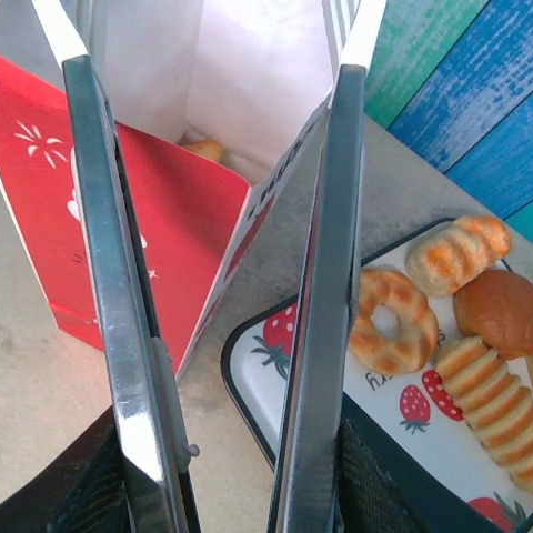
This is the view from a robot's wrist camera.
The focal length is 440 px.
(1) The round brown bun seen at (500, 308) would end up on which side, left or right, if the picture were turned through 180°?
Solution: Left.
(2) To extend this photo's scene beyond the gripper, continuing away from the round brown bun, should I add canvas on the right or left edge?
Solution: Left.
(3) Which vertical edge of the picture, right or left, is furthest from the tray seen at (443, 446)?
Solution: Left.
